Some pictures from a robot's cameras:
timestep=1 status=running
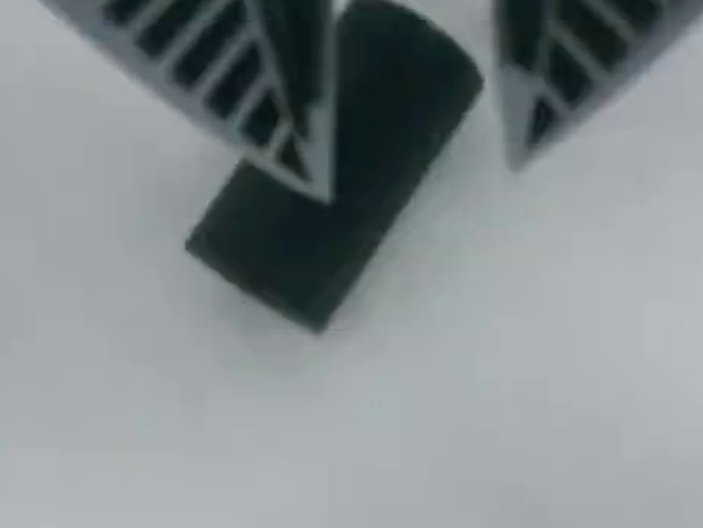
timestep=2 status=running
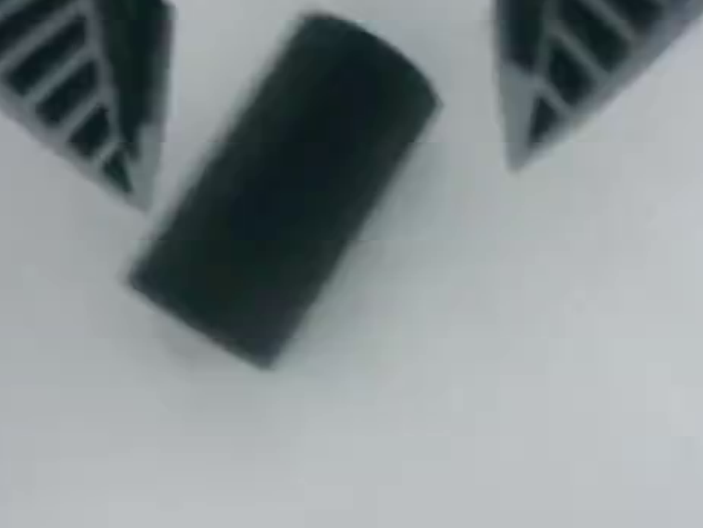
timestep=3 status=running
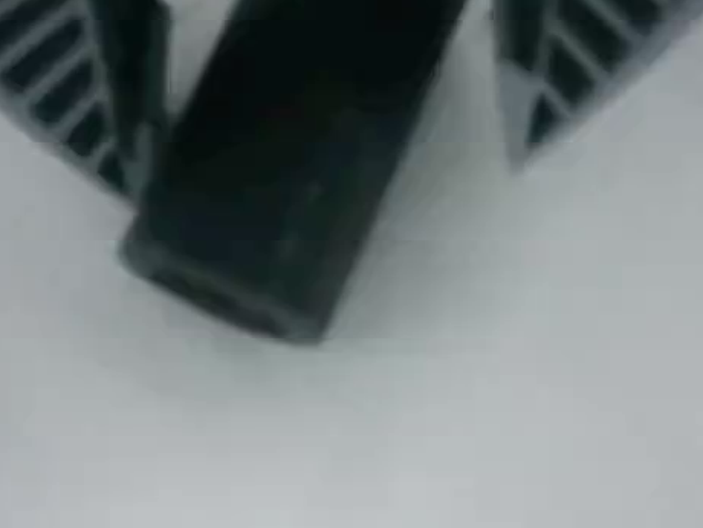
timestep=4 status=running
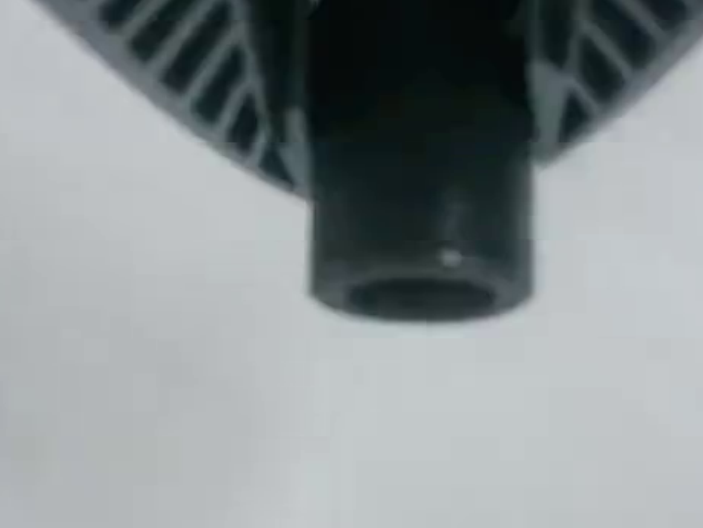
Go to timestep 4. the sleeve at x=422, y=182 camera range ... 8.6 centimeters
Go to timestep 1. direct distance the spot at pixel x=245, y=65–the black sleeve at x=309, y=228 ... 5.8 centimeters
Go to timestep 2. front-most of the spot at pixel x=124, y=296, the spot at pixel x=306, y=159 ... the spot at pixel x=306, y=159
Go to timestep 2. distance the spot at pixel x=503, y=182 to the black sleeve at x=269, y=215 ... 5.2 centimeters
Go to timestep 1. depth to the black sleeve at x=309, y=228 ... 13.8 centimeters
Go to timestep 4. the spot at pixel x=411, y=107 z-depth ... 8.7 centimeters
